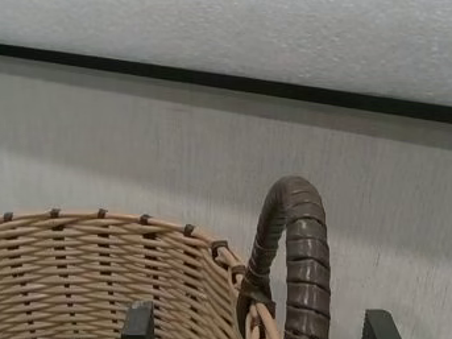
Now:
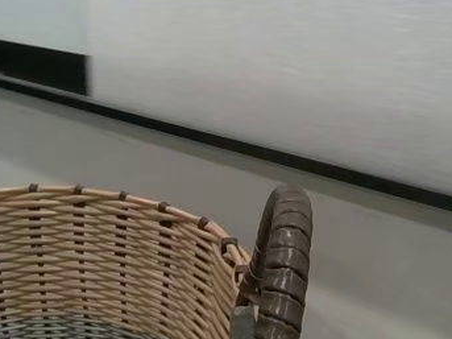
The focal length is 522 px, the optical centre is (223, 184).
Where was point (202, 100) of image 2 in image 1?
[176, 21]
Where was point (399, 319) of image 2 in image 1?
[401, 256]
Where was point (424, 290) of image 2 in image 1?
[428, 223]
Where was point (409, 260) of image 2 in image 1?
[410, 191]
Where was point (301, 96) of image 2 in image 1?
[286, 8]
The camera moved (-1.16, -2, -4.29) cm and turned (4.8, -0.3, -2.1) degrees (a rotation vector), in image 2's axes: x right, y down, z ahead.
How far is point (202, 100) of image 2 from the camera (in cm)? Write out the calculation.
Match in image 1: (176, 21)
Lens distortion: small
Without the rotation = (176, 21) rotated by (-4.8, 0.3, 2.1) degrees = (185, 66)
Parallax in y = 66 - 100 = -34 px
Pixels from centre = 66 - 184 = -118 px
Depth = (focal length * move down - pixels from centre * move ahead) / parallax = (522 * (-2) - (-118) * (-4.29)) / (-34) = (-1044 - 506.22) / (-34) = -1550.22 / (-34) = 45.6 cm
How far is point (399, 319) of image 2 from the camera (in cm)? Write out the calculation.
Match in image 1: (401, 256)
Lens distortion: small
Without the rotation = (401, 256) rotated by (-4.8, 0.3, 2.1) degrees = (403, 308)
Parallax in y = 308 - 319 = -11 px
Pixels from centre = 308 - 184 = 124 px
Depth = (focal length * move down - pixels from centre * move ahead) / parallax = (522 * (-2) - 124 * (-4.29)) / (-11) = (-1044 - (-531.96)) / (-11) = -512.04 / (-11) = 46.5 cm
